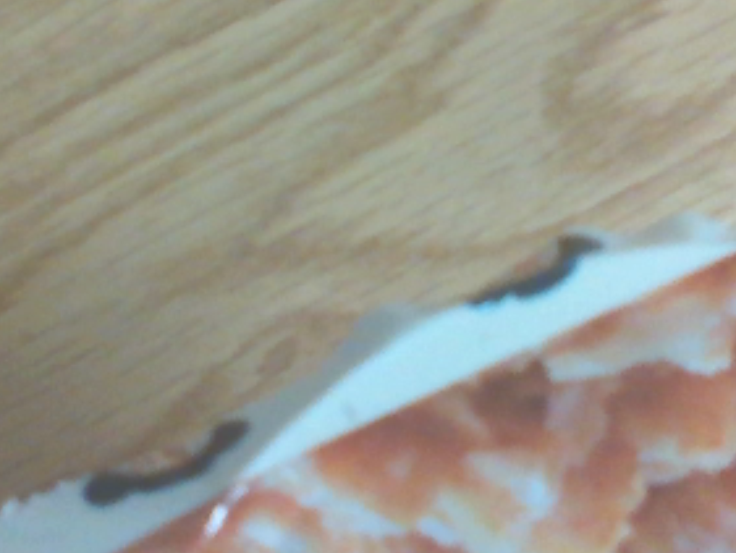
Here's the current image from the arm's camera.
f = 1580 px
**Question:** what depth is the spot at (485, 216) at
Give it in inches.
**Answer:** 7.9 in

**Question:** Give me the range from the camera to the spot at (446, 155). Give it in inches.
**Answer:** 8.0 in

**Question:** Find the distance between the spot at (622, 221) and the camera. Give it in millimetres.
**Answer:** 203 mm

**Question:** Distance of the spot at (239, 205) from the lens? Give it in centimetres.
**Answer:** 19.8 cm

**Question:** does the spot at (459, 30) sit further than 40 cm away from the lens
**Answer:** Nope

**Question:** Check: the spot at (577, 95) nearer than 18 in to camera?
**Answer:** Yep

